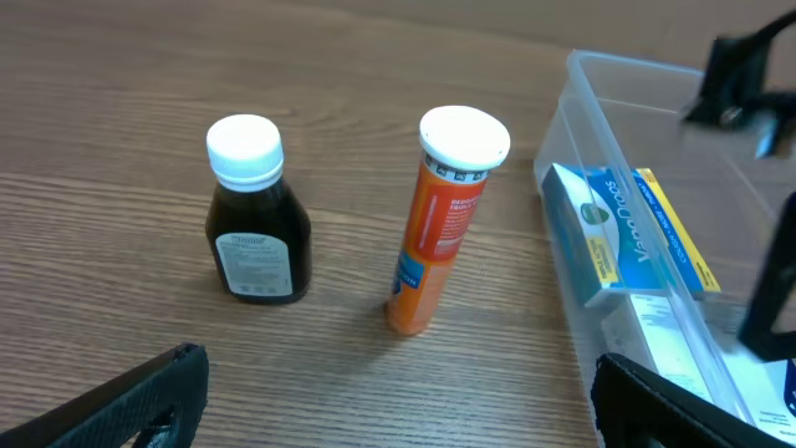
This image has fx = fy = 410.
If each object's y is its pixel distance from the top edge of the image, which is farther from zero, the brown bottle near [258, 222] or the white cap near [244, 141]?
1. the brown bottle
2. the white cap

1

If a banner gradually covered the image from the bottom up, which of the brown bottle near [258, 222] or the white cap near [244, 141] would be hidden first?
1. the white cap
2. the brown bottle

2

